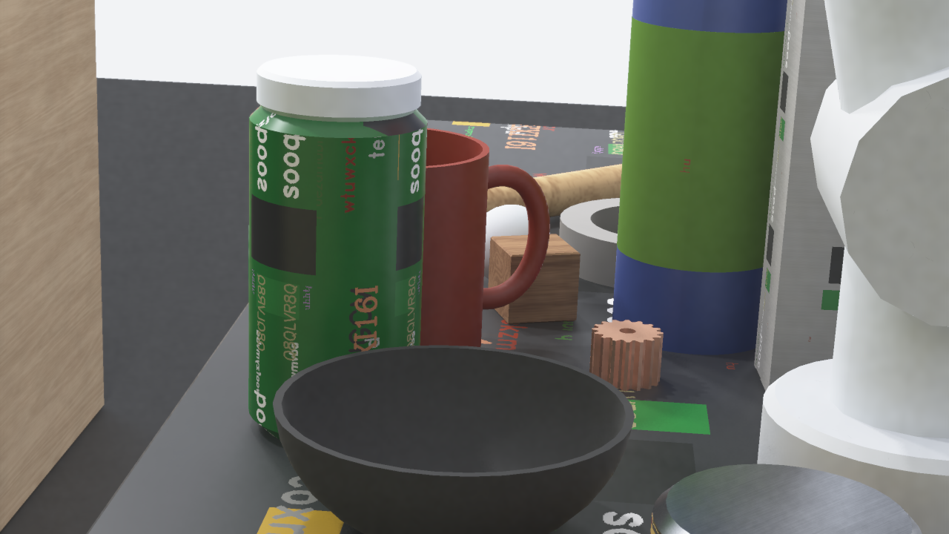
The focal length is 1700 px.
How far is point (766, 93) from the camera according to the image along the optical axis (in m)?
0.76

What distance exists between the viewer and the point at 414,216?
25.54 inches

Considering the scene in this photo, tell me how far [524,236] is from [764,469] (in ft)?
0.97

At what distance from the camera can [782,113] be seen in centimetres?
72.8

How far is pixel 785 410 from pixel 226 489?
20.7 cm

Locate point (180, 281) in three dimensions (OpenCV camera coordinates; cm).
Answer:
(-57.8, 2.8, 333.4)

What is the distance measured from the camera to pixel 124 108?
494.2cm

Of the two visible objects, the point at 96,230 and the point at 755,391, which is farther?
the point at 96,230

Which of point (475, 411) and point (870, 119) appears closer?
point (870, 119)

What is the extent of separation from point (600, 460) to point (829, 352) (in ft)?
0.69

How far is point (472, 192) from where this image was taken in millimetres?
722

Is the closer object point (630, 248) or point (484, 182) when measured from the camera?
point (484, 182)

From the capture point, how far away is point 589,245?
2.922 feet

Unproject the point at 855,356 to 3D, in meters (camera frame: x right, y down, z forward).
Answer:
(0.138, 0.032, 0.614)

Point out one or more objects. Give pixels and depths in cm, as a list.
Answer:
- bowl [451, 433]: 64.2 cm
- block [548, 285]: 81.9 cm

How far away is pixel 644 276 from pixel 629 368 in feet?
0.22

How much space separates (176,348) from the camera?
2.96 m

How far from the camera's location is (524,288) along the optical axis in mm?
783
